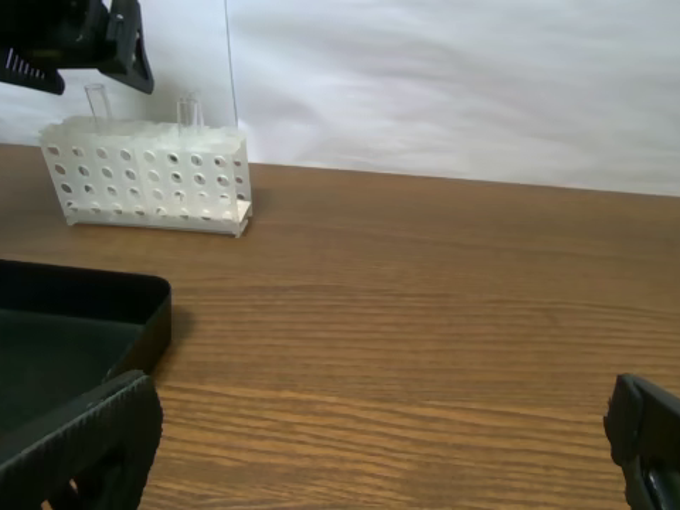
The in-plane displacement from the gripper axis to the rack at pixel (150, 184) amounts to 230 mm to the left and 75 mm down.
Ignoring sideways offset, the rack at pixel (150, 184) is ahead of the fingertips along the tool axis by 350 mm.
